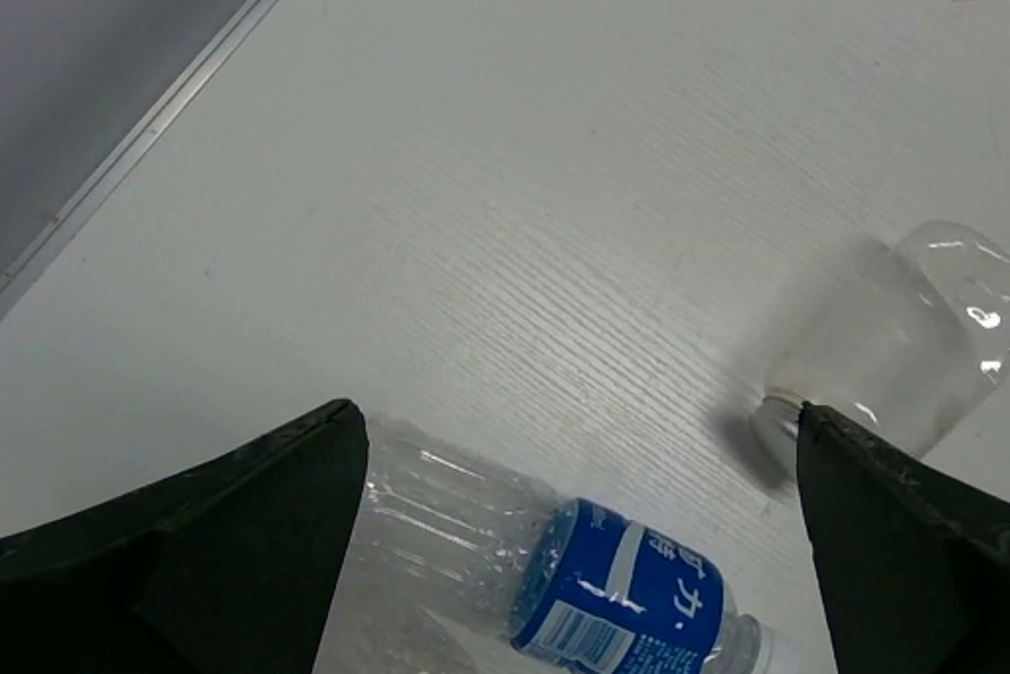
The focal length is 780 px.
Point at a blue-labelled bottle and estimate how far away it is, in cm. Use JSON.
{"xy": [595, 593], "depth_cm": 28.3}
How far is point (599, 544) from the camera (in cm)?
29.3
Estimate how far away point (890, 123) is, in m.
0.401
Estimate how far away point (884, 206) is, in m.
0.395
